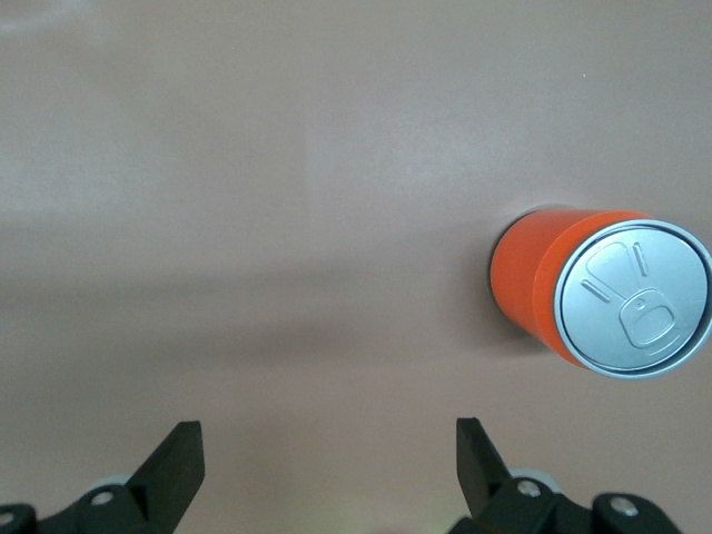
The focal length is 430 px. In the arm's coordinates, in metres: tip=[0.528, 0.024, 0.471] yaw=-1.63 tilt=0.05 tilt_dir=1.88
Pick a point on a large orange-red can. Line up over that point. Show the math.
Large orange-red can: pixel (609, 286)
Going straight down, the gripper lands at: (363, 265)
Offset right in the image ≈ 0.252 m
Offset up in the image ≈ 0.002 m
Image right, in the arm's axes = (cos(yaw), sin(yaw)) = (cos(-1.63), sin(-1.63)) = (-0.059, -0.998)
Image up, in the arm's axes = (-sin(yaw), cos(yaw)) = (0.998, -0.059)
Move = offset right × image right + offset up × image up = 0.252 × (-0.059, -0.998) + 0.002 × (0.998, -0.059) = (-0.013, -0.252) m
Goal = tip + move = (0.528, 0.024) + (-0.013, -0.252) = (0.515, -0.228) m
Length of the move = √((-0.013)² + (-0.252)²) = 0.252 m
Lined up already (within 0.02 m)? 0.252 ≥ 0.02, so no
